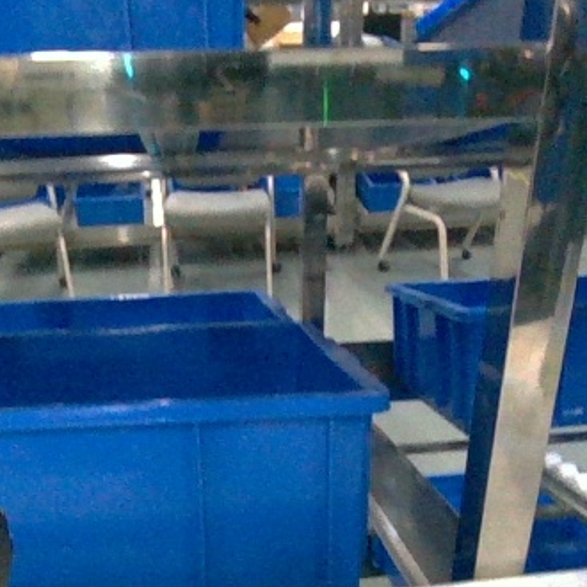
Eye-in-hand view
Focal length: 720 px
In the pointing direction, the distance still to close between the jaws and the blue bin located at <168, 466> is 349 mm.
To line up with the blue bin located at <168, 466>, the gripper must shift left.
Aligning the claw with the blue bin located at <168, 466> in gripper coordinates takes 68 mm to the left and 268 mm down.
